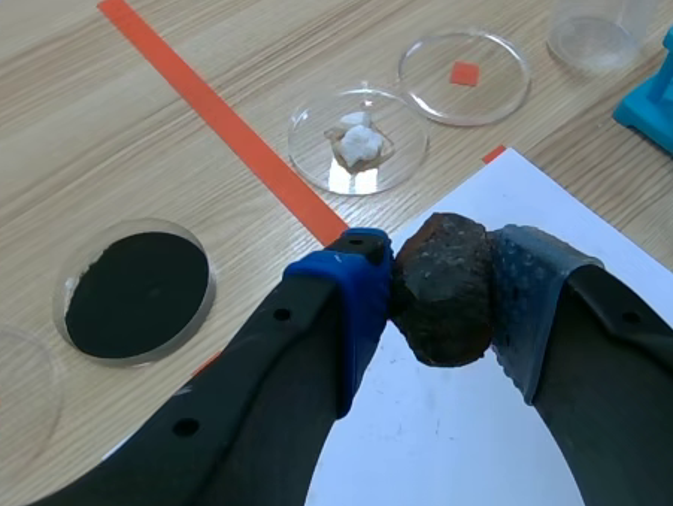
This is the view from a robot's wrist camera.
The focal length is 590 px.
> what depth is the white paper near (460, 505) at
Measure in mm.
It's about 270 millimetres away.
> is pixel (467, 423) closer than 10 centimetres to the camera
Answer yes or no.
no
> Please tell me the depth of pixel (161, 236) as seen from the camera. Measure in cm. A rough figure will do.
Its depth is about 36 centimetres.
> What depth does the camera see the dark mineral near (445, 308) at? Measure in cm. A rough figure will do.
It's roughly 12 centimetres from the lens.
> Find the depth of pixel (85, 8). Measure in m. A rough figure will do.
Around 0.49 metres.
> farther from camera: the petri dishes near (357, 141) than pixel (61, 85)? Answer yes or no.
no
